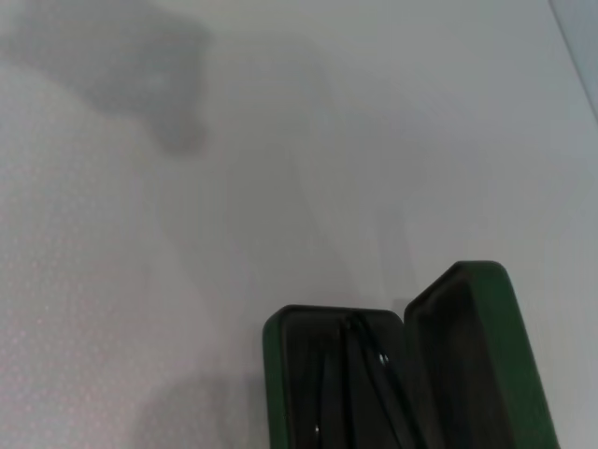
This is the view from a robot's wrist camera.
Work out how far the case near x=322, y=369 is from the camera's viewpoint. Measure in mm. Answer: About 209 millimeters.
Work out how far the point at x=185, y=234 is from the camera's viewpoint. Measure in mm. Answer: About 221 millimeters.
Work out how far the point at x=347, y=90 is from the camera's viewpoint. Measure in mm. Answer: About 305 millimeters.
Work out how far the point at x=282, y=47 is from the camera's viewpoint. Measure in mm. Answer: About 292 millimeters.
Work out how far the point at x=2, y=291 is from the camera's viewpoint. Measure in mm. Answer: About 181 millimeters.
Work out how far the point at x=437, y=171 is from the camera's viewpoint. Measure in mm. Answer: About 315 millimeters.
